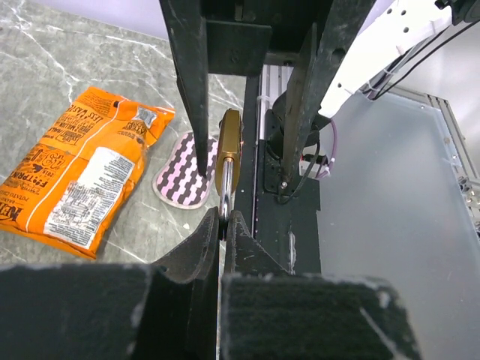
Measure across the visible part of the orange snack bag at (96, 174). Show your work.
Real size ≈ 15.5 cm
Edges: (38, 142), (129, 193)
Size in pixels = sqrt((129 - 38)^2 + (193 - 142)^2) = 104 px
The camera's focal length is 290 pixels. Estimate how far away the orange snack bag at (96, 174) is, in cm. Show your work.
Depth = focal length * real size / size in pixels = 290 * 15.5 / 104 = 43.2 cm
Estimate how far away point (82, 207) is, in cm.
39.6
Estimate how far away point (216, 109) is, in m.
0.596
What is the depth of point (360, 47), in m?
0.395
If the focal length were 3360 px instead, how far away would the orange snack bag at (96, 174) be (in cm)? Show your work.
Depth = focal length * real size / size in pixels = 3360 * 15.5 / 104 = 500.8 cm
